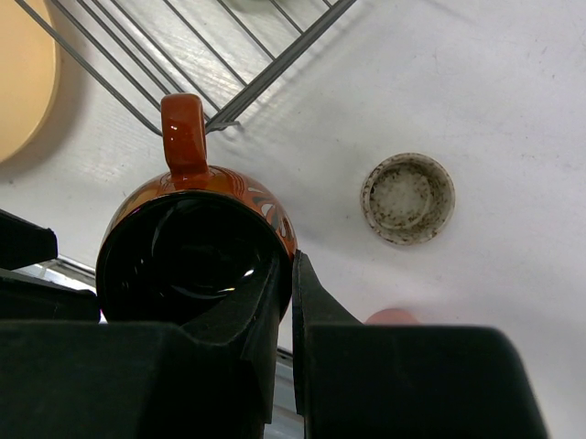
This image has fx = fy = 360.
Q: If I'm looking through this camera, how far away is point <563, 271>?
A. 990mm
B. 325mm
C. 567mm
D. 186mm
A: B
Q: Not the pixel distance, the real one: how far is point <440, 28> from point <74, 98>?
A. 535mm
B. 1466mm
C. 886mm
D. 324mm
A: D
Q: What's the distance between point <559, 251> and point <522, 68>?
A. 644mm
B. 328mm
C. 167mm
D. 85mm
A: C
